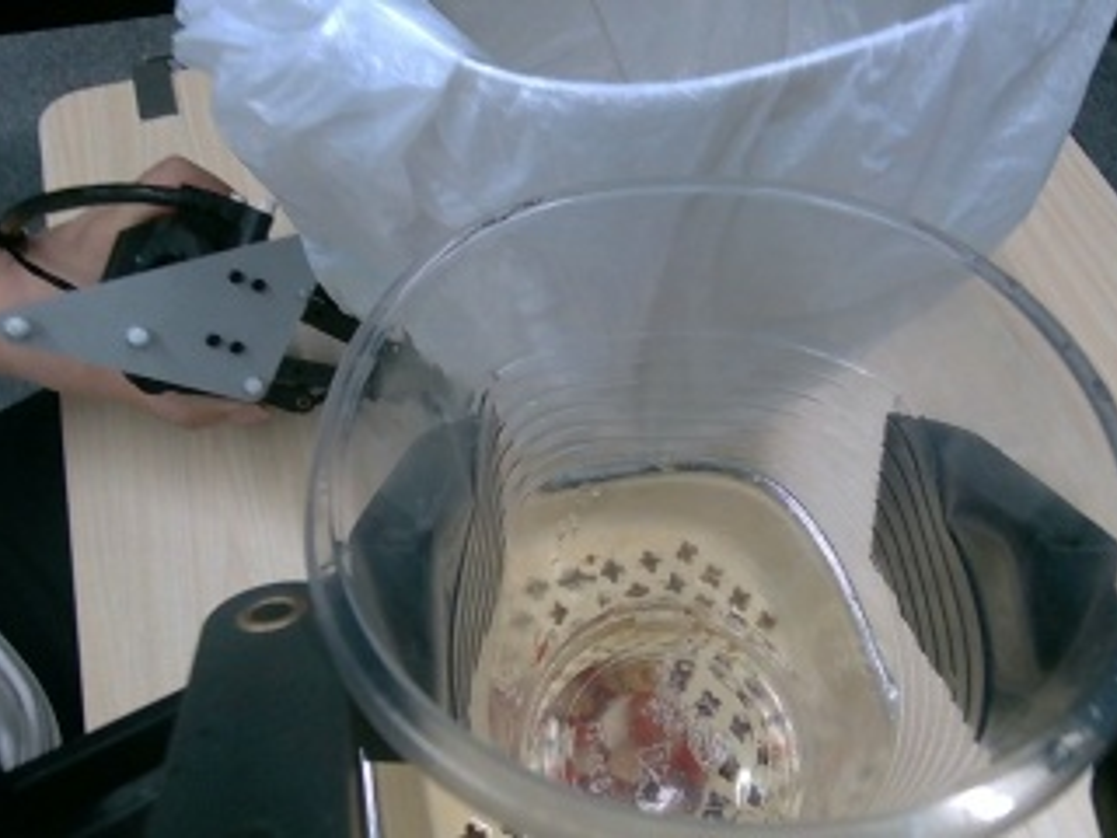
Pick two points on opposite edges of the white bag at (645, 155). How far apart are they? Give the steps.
Actual size ≈ 19.9 cm
Opposite edges: (239, 155), (1055, 155)
Size in pixels = 1055 − 239 = 816 px
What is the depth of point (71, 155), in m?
0.45
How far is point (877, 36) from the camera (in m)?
0.15
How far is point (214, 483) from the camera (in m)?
0.37
